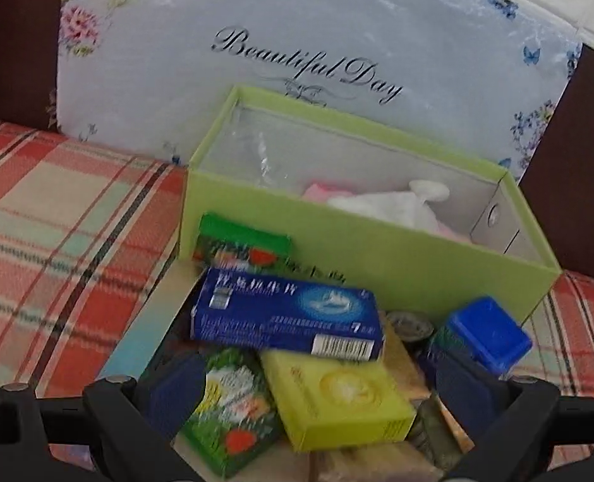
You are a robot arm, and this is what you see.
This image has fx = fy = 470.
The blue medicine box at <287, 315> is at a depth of 267 millimetres.
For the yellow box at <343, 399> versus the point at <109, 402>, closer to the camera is the point at <109, 402>.
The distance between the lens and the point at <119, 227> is 355 millimetres.
